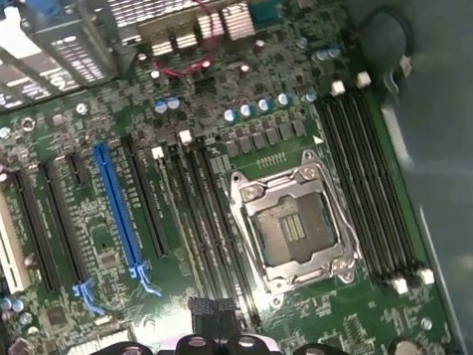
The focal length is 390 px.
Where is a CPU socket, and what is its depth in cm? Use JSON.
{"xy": [299, 236], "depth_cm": 28.8}
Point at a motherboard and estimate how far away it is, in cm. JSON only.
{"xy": [136, 196], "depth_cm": 28.7}
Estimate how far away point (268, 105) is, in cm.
28.6
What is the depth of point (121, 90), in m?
0.290
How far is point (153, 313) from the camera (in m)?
0.285
